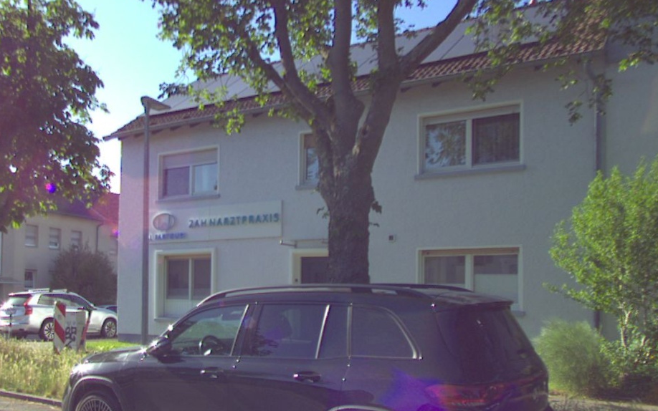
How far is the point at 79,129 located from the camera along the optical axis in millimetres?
13733

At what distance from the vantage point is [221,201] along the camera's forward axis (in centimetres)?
1902

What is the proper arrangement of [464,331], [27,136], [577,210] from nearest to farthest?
[464,331], [27,136], [577,210]

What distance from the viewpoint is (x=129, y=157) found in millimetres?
20732

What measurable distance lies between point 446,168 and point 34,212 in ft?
29.2

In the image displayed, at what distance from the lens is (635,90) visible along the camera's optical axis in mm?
15111

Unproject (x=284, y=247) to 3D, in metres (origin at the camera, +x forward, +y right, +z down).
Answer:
(18.03, -1.13, 1.02)

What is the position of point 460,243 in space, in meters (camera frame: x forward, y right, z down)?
(16.16, 2.71, 0.82)

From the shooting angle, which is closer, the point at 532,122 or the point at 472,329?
the point at 472,329

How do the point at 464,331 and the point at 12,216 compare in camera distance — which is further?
the point at 12,216

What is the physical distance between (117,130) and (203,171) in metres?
3.43

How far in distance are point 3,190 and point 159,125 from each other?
7643 mm

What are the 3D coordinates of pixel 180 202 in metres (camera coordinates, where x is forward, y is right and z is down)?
(19.52, -4.09, -0.12)

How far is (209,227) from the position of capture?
1903 cm

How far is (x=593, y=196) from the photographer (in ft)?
49.5

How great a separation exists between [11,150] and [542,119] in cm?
1048

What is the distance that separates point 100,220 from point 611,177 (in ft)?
128

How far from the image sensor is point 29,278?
4358 cm

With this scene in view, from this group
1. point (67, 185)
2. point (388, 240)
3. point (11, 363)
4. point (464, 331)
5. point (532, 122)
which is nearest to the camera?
point (464, 331)

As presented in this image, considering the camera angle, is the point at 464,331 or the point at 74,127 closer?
the point at 464,331

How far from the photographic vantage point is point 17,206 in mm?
13493

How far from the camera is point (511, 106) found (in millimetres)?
16222

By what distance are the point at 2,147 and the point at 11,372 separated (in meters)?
3.74
